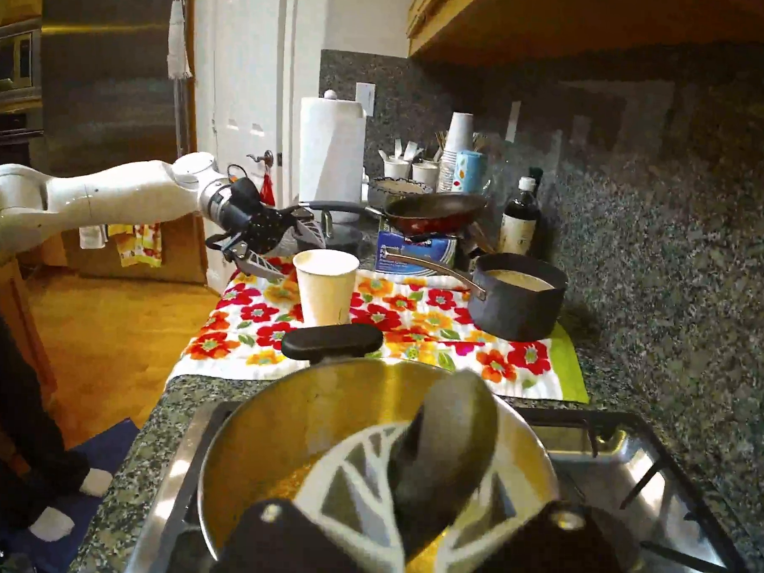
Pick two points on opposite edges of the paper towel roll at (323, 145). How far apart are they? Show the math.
True span ≈ 14.9 cm
Opposite edges: (301, 144), (363, 147)
Apparent span = √((363 - 301)² + (147 - 144)²) = 62 px
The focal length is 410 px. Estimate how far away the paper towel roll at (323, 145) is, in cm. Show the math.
Depth = focal length · true span / apparent span = 410 · 14.9 / 62 = 98.5 cm
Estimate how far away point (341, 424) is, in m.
0.31
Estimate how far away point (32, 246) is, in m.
0.53
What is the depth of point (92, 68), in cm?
177.1
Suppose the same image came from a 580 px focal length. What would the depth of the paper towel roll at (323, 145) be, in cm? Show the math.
Depth = focal length · true span / apparent span = 580 · 14.9 / 62 = 139.4 cm
